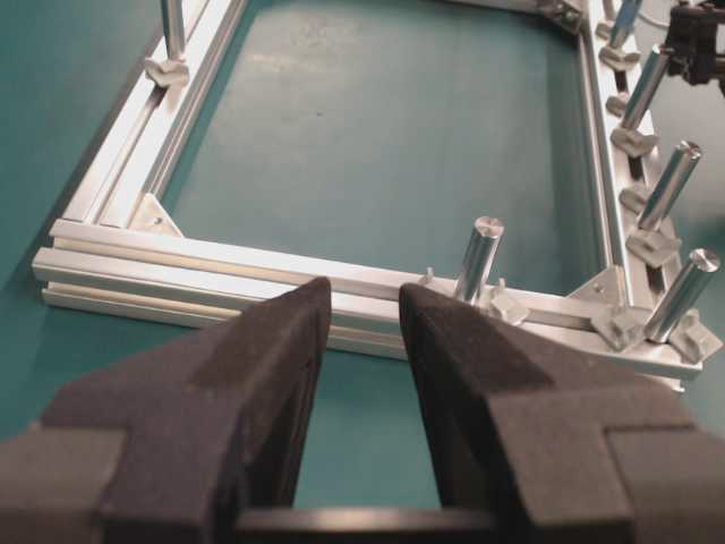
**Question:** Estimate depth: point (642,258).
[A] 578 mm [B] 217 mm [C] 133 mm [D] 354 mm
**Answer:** D

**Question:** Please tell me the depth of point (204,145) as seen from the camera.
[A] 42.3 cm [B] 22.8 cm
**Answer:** A

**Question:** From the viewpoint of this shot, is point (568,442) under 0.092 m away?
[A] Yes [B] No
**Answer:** A

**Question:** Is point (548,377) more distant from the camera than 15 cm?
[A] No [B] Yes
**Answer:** A

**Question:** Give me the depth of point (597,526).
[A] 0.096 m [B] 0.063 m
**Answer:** B

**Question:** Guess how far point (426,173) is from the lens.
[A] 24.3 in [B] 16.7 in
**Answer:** B

